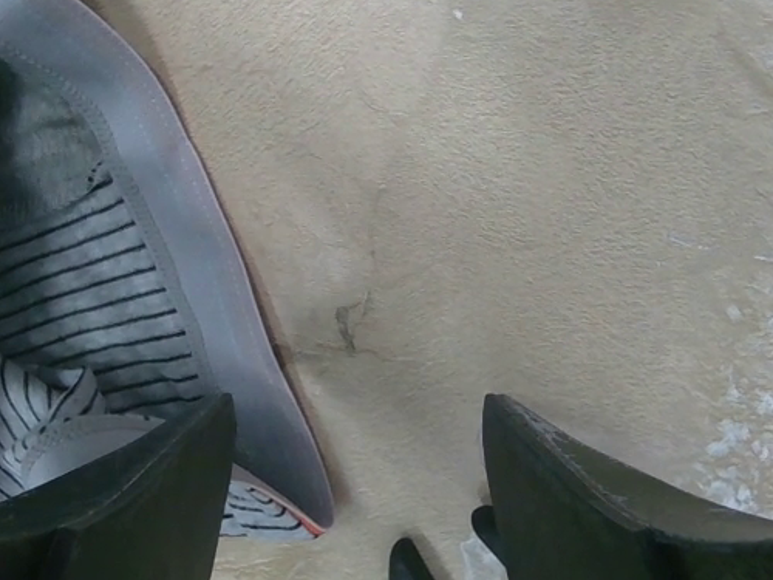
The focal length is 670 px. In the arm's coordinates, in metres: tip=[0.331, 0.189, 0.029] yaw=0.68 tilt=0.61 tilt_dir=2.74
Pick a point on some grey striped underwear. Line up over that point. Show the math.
Grey striped underwear: pixel (81, 330)
Going straight down, the gripper lands at: (379, 372)
Offset right in the picture ≈ -0.086 m
Offset up in the picture ≈ 0.002 m
Picture right, in the arm's axes = (cos(yaw), sin(yaw)) = (cos(0.68), sin(0.68)) = (0.778, 0.629)
Picture up, in the arm's axes = (-sin(yaw), cos(yaw)) = (-0.629, 0.778)
Move = offset right · picture right + offset up · picture up = -0.086 · (0.778, 0.629) + 0.002 · (-0.629, 0.778) = (-0.068, -0.053) m
New position = tip + move = (0.331, 0.189) + (-0.068, -0.053) = (0.263, 0.136) m
Length of the move = √((-0.068)² + (-0.053)²) = 0.086 m
Lined up already (within 0.02 m)? 0.086 ≥ 0.02, so no
